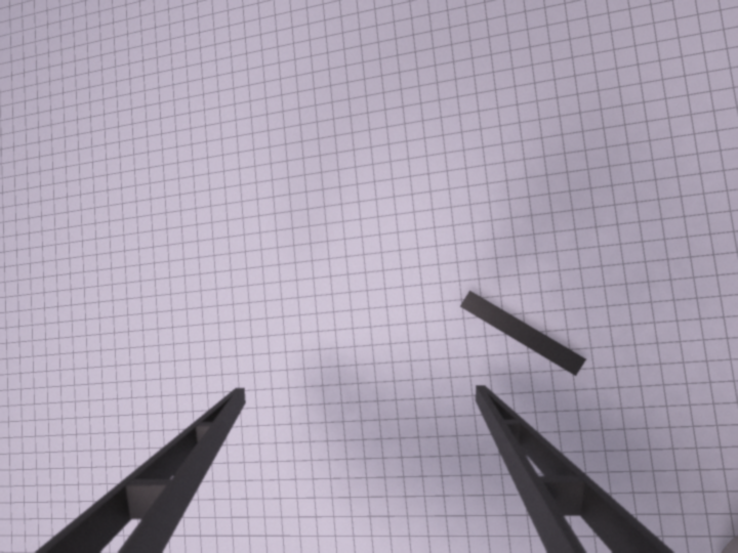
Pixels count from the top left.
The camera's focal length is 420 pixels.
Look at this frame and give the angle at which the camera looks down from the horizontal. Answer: 79°
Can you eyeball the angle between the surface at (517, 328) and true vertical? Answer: 90°
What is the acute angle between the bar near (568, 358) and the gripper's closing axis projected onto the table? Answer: 32°
